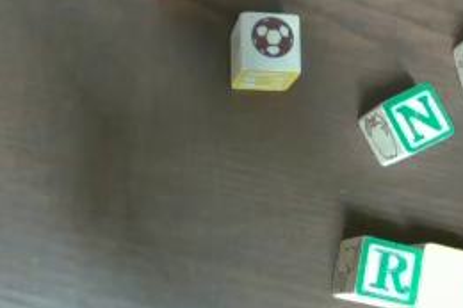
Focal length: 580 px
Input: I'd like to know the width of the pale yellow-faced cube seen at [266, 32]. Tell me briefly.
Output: Width-wise, the pale yellow-faced cube seen at [266, 32] comes in at 0.033 metres.
